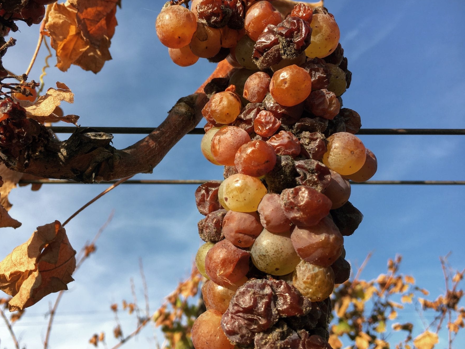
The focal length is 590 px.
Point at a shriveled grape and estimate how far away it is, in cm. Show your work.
Position in the image: (226, 263)
Edges: (209, 279), (241, 249)
Apparent span = √((241 − 209)² + (279 − 249)²) = 44 px
True span ≈ 1.2 cm
Depth = focal length × true span ÷ apparent span = 590 × 1.2 ÷ 44 = 16.1 cm
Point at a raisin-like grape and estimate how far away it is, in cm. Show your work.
Position in the image: (305, 205)
Edges: (280, 198), (328, 211)
Apparent span = √((328 − 280)² + (211 − 198)²) = 50 px
True span ≈ 1.3 cm
Depth = focal length × true span ÷ apparent span = 590 × 1.3 ÷ 50 = 15.3 cm
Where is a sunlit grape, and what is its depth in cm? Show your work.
Position in the image: (318, 242)
Edges: (291, 239), (343, 245)
Apparent span = √((343 − 291)² + (245 − 239)²) = 52 px
True span ≈ 1.4 cm
Depth = focal length × true span ÷ apparent span = 590 × 1.4 ÷ 52 = 15.9 cm
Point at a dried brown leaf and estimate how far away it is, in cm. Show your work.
Position in the image: (37, 267)
Edges: (9, 310), (66, 236)
Apparent span = √((66 − 9)² + (310 − 236)²) = 93 px
True span ≈ 3.2 cm
Depth = focal length × true span ÷ apparent span = 590 × 3.2 ÷ 93 = 20.3 cm
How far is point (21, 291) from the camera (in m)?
0.196
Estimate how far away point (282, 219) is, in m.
0.157
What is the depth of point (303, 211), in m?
0.151
